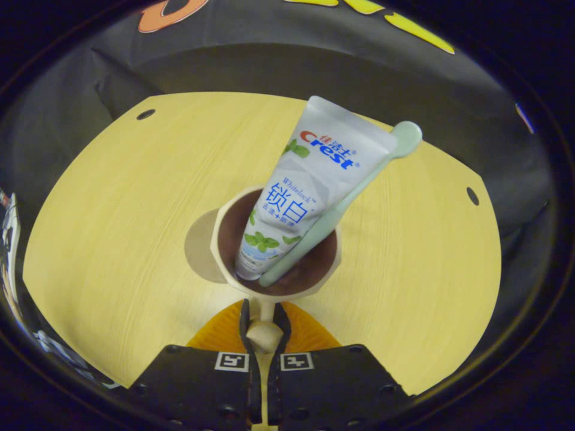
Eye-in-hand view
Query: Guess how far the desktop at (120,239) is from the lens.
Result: 193 mm
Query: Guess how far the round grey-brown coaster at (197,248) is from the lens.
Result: 203 mm
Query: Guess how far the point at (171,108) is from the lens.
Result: 365 mm
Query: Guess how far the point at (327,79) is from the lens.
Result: 302 mm
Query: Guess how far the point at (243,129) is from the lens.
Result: 318 mm
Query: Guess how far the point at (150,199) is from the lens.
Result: 230 mm
